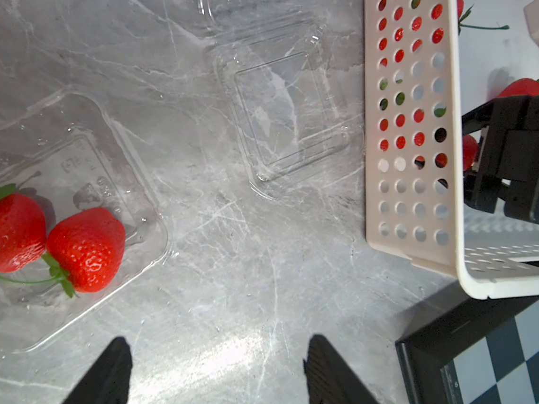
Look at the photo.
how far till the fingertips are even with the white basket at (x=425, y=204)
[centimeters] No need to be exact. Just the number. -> 11
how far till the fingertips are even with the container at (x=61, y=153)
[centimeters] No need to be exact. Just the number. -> 12
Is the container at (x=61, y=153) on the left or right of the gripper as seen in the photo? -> left
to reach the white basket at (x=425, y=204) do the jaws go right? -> yes
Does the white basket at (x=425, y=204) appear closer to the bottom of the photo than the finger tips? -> no
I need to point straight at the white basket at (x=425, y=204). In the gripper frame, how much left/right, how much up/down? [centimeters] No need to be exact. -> 13 right; 2 down
